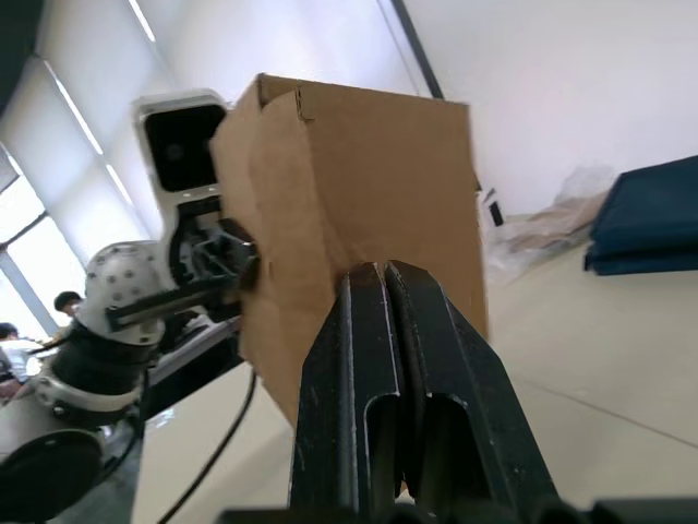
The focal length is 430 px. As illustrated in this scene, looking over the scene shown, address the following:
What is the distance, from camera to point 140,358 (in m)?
0.285

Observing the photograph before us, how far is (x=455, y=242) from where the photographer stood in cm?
13.7

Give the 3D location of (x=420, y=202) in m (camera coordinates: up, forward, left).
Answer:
(0.016, 0.123, -0.021)

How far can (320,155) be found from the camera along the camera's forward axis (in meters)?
0.098

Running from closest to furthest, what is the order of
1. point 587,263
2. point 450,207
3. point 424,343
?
point 424,343 < point 450,207 < point 587,263

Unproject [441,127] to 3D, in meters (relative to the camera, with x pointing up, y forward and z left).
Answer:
(0.039, 0.127, -0.027)

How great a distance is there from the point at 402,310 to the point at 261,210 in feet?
0.204

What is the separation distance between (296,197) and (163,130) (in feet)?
0.446

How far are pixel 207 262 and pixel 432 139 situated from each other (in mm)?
117

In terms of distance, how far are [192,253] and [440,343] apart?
0.164 metres

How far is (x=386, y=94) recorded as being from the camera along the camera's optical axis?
0.112 metres

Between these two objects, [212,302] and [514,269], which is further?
[514,269]

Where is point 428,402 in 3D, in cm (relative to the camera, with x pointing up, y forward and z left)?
(-2.0, 5.9, -1.1)

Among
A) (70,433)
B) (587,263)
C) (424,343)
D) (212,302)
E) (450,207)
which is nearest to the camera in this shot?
(424,343)

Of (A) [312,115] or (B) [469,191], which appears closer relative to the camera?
(A) [312,115]

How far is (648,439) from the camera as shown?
0.261 metres

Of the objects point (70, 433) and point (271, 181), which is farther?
point (70, 433)

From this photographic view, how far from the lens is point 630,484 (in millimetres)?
240

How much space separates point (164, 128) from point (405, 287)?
177 mm

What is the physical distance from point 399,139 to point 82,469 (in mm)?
300

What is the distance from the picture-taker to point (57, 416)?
0.877 feet

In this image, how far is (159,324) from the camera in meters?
0.286

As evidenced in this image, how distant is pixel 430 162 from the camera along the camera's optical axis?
125 mm
